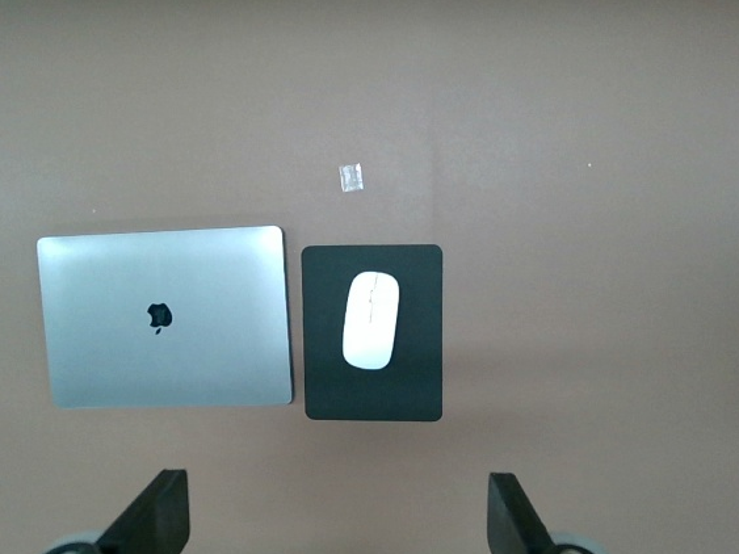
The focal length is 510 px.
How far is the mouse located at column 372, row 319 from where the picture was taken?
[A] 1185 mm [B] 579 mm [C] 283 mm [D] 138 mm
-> B
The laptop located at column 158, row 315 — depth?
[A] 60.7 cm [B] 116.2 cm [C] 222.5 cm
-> A
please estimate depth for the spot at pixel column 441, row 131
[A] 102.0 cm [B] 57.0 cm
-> B
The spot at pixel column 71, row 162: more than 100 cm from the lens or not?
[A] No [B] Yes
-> A
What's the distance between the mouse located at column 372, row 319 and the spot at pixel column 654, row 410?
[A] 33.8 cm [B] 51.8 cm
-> A
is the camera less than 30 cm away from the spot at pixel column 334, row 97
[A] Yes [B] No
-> B
